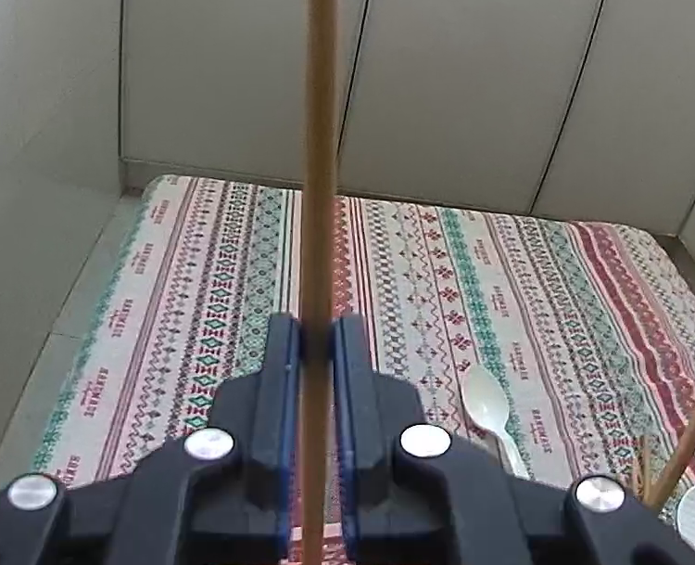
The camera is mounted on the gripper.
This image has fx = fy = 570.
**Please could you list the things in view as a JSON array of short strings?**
["gripper jaws", "wooden stick", "white spoon", "patterned striped surface", "grey panels", "brown stick-like object at the right edge", "partly visible white object at the right edge"]

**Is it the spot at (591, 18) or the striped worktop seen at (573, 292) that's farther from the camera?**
the spot at (591, 18)

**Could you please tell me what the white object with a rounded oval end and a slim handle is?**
It is a white spoon.

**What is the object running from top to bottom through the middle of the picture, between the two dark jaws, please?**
It is a long wooden stick.

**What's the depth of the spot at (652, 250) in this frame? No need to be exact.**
around 23 in

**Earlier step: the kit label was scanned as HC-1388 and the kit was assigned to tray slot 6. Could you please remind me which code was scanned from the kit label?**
HC-1388

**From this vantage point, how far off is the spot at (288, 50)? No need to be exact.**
around 31 in

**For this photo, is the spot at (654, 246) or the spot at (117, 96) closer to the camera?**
the spot at (654, 246)

